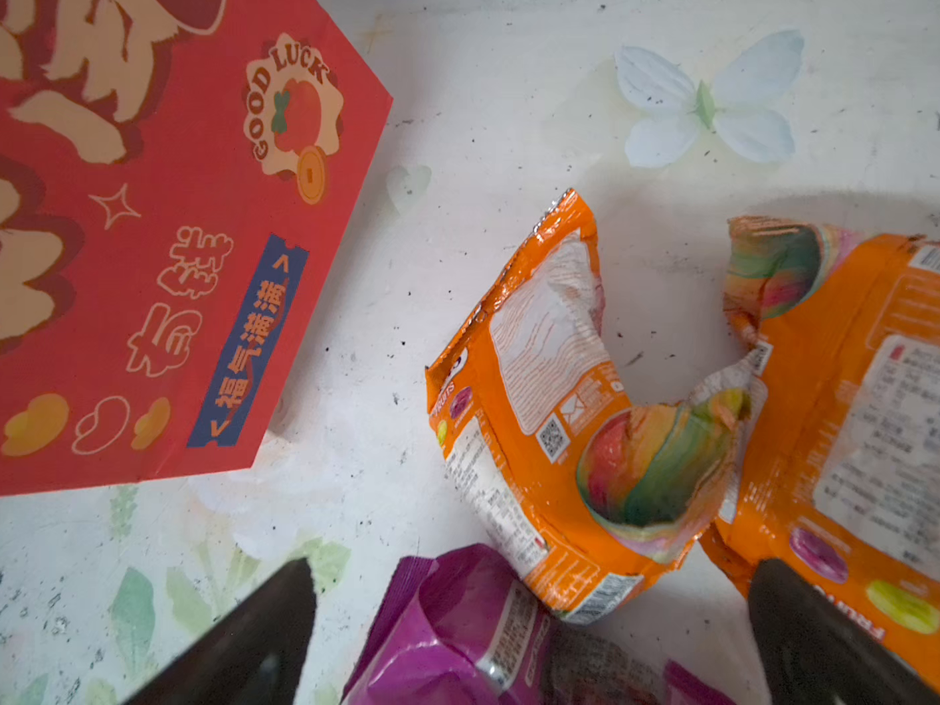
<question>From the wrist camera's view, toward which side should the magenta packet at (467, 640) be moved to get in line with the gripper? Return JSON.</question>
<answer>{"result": "right"}</answer>
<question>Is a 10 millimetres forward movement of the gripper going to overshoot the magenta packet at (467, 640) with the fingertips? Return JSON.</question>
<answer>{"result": false}</answer>
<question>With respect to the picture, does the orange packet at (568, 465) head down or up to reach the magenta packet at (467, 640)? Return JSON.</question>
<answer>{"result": "down"}</answer>
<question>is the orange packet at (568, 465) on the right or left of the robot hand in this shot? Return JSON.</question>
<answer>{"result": "right"}</answer>
